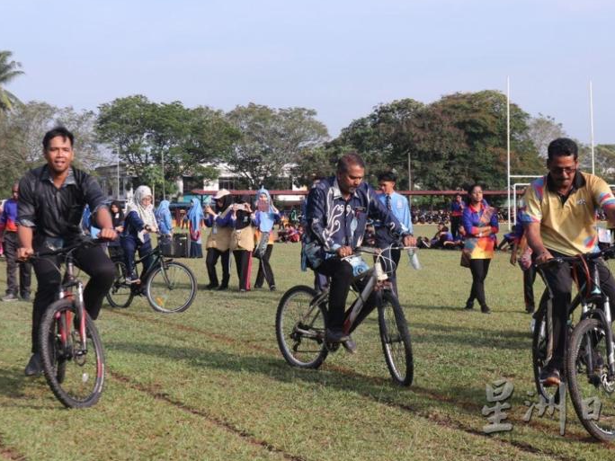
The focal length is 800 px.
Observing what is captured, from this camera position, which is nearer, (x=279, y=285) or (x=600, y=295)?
(x=600, y=295)

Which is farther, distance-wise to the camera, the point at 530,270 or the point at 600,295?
the point at 530,270

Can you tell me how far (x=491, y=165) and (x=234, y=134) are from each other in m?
24.3

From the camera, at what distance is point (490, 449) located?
185 inches

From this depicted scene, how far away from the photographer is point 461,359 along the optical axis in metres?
7.53

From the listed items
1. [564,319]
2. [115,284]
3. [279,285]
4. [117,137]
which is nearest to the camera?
[564,319]

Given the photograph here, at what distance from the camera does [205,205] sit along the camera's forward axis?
1546 centimetres

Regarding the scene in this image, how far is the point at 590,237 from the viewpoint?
5.74 meters

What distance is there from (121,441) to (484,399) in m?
2.68

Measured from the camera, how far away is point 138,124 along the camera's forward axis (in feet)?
240

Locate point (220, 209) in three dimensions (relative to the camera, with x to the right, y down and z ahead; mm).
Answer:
(-1549, -370, 14236)

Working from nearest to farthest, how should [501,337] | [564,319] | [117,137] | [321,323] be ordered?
[564,319], [321,323], [501,337], [117,137]

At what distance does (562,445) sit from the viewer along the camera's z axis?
4760 millimetres

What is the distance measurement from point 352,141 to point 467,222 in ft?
208

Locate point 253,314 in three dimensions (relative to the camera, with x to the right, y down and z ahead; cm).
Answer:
(-74, 114, 1083)

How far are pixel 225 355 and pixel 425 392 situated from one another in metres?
2.36

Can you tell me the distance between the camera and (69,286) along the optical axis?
5.96 meters

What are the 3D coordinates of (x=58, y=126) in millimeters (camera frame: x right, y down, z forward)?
(-1949, -818, 6257)

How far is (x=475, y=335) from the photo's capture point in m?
9.04

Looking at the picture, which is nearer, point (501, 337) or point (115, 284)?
point (501, 337)

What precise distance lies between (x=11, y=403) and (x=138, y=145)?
228ft

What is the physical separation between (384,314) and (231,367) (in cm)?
166

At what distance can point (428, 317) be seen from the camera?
10595 mm
